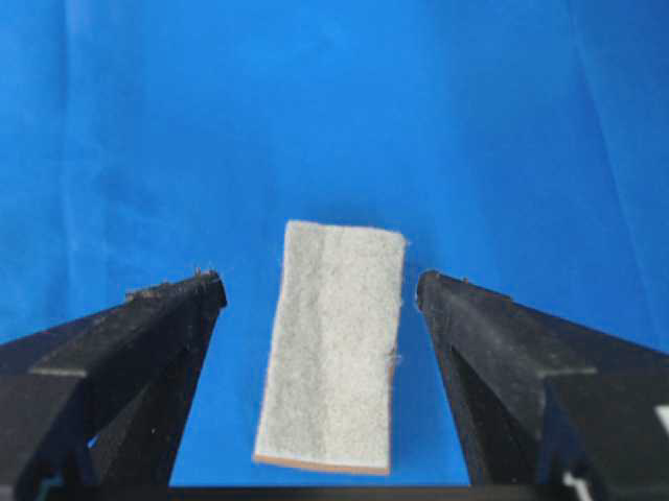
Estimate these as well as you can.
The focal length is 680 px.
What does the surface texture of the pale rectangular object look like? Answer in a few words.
Slightly rough and fuzzy
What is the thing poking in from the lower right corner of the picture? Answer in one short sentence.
It is a dark finger of the gripper.
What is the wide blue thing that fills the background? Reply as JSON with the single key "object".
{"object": "a flat blue surface with faint creases, like a cloth or sheet"}
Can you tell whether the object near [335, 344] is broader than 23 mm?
Yes
